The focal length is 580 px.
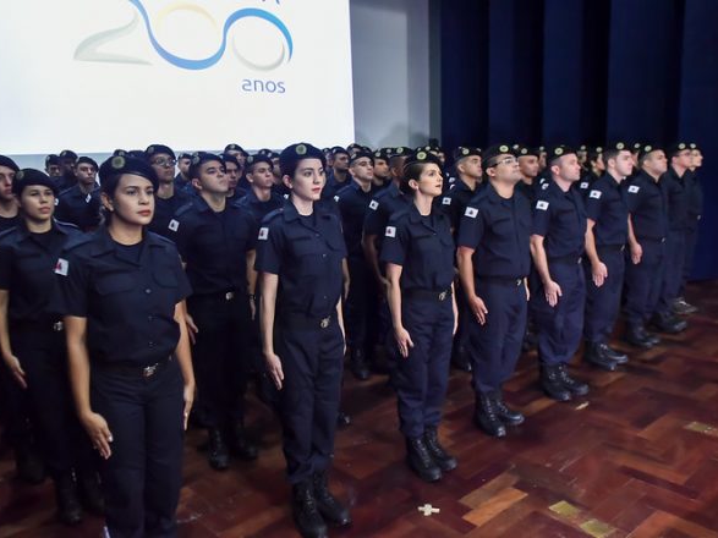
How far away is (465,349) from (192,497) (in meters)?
2.16

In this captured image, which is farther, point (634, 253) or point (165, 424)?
point (634, 253)

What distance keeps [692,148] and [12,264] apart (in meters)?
5.11

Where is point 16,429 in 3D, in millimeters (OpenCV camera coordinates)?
(-1629, 765, 2717)

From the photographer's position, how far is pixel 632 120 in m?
6.55

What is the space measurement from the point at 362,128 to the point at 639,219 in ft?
14.3

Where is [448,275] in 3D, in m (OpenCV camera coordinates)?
(0.39, 0.03, 2.60)

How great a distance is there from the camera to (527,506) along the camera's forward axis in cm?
241

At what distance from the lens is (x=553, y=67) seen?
717 centimetres

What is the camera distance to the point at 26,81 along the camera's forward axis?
14.0 ft

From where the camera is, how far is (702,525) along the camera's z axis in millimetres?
2273

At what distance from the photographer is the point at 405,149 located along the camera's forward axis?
489 centimetres

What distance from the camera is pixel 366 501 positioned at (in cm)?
248

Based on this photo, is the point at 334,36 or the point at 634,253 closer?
the point at 634,253

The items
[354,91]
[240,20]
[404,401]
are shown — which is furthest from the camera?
[354,91]

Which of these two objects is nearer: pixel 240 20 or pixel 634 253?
pixel 634 253

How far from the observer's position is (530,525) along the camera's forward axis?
2.28 m

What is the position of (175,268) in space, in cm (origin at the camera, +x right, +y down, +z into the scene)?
(-59, 0, 186)

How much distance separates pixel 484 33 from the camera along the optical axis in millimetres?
8101

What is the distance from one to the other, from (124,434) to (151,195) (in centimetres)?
73

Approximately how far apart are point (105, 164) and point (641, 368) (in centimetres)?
359

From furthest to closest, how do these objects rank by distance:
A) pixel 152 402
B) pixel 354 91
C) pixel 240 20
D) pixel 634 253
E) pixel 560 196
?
1. pixel 354 91
2. pixel 240 20
3. pixel 634 253
4. pixel 560 196
5. pixel 152 402

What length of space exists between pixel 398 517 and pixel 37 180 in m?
1.96
